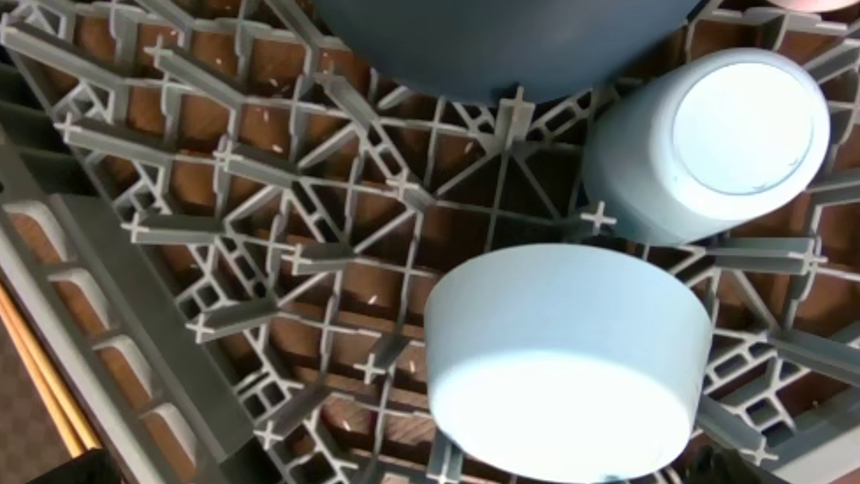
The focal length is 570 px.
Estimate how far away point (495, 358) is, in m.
0.20
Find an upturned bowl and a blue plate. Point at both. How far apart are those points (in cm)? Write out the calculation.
Upturned bowl: at (568, 356), depth ≈ 18.9 cm
Blue plate: at (510, 18), depth ≈ 20.0 cm
Difference in the image plane ≈ 11.9 cm
Depth difference = 20.0 - 18.9 = 1.1 cm
Straight-line distance = sqrt(difference in the image plane^2 + depth difference^2) = sqrt(11.9^2 + 1.1^2) = 12.0 cm
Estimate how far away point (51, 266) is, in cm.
26.3
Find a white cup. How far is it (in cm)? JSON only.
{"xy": [714, 143], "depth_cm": 18.9}
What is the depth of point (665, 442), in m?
0.21
